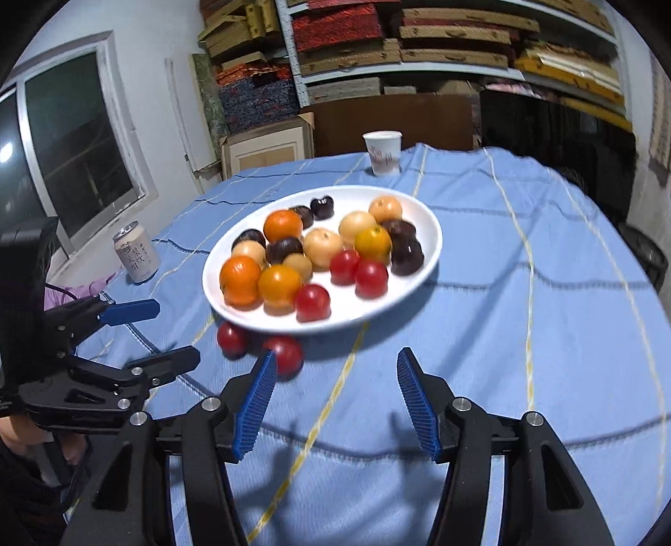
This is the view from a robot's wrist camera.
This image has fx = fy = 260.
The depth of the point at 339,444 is 140 millimetres.
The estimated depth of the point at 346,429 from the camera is 148 millimetres.
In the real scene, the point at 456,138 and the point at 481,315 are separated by 1219 millimetres, point to point.
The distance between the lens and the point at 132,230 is 317 millimetres.
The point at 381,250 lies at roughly 241 millimetres from the camera.
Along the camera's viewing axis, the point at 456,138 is 1069 millimetres out.
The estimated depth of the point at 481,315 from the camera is 189 millimetres.
